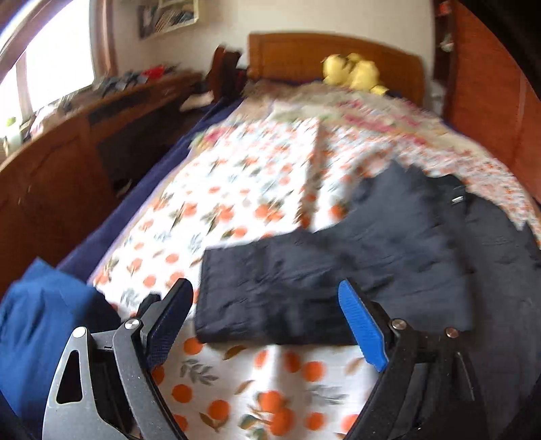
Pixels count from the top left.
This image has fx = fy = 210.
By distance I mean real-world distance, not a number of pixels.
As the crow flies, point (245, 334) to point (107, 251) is 25.8 centimetres.
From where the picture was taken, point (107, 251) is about 25.7 centimetres away.
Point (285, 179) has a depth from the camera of 35.9 centimetres.
